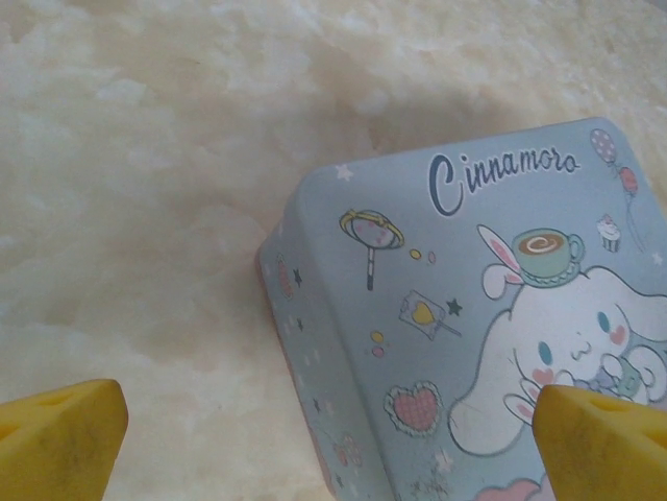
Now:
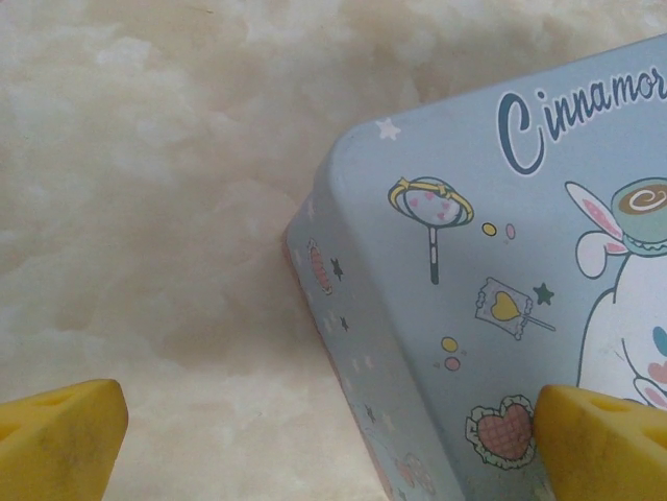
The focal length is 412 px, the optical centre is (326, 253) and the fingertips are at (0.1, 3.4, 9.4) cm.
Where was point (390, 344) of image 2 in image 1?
[330, 336]
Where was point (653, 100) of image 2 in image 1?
[551, 171]
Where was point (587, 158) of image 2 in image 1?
[496, 208]
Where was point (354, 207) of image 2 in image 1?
[313, 228]
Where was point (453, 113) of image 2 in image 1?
[395, 165]
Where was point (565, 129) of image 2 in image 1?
[480, 186]
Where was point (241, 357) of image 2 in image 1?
[206, 356]
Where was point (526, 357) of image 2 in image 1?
[437, 353]
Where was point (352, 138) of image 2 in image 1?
[315, 176]
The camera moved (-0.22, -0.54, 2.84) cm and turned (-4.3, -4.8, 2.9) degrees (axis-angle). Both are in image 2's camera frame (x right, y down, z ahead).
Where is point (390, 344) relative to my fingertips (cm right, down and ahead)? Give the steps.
In image 1: (330, 336)
Lens distortion: small
Corrected for the turn = (330, 336) rotated by (4.3, 4.8, -2.9) degrees = (368, 303)
Parallax in y = 303 - 344 = -41 px
Pixels from centre = 303 - 253 = 50 px
Depth = (focal length * move down - pixels from centre * move ahead) / parallax = (412 * (-0.54) - 50 * 2.84) / (-41) = (-222.48 - 142) / (-41) = -364.48 / (-41) = 8.9 cm
Right of the camera = (x - centre x) * depth / focal length = (390 - 326) * 8.9 / 412 = 1.4 cm
Down from the camera = (y - centre y) * depth / focal length = (344 - 253) * 8.9 / 412 = 2.0 cm
Offset = (right, down, depth) - fingertips = (1.4, 2.0, 8.9) - (0.1, 3.4, 9.4) = (1.3, -1.4, -0.5) cm
Would the fingertips close on that exact spot? maybe
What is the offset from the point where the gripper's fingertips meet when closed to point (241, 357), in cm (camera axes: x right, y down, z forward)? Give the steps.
In image 1: (206, 356)
Lens distortion: small
Corrected for the turn = (206, 356) rotated by (4.3, 4.8, -2.9) degrees = (249, 327)
Parallax in y = 327 - 357 = -30 px
Pixels from centre = 327 - 253 = 74 px
Depth = (focal length * move down - pixels from centre * move ahead) / parallax = (412 * (-0.54) - 74 * 2.84) / (-30) = (-222.48 - 210.16) / (-30) = -432.64 / (-30) = 14.4 cm
Right of the camera = (x - centre x) * depth / focal length = (241 - 326) * 14.4 / 412 = -3.0 cm
Down from the camera = (y - centre y) * depth / focal length = (357 - 253) * 14.4 / 412 = 3.6 cm
Offset = (right, down, depth) - fingertips = (-3.0, 3.6, 14.4) - (0.1, 3.4, 9.4) = (-3.1, 0.2, 5.0) cm
Would the fingertips close on that exact spot? no
